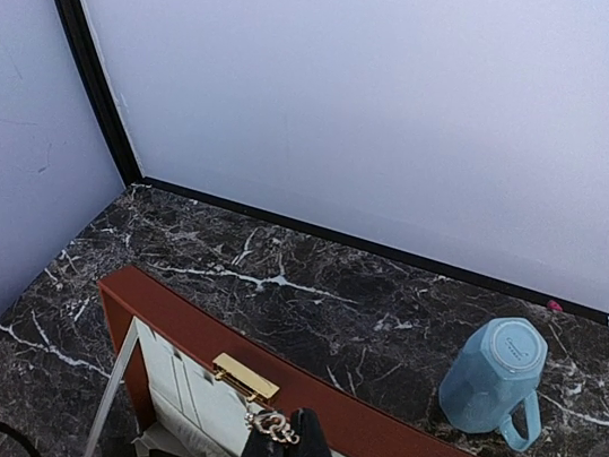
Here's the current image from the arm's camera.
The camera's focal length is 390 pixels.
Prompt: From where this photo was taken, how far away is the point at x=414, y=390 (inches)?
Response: Maybe 14.2 in.

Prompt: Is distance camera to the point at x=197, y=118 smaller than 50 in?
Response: Yep

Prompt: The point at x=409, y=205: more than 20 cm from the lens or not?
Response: Yep

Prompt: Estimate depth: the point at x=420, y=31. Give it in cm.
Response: It's roughly 32.0 cm from the lens.

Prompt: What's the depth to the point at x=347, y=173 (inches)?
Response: The depth is 18.8 in.

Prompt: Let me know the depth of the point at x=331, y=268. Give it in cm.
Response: About 48.5 cm from the camera.

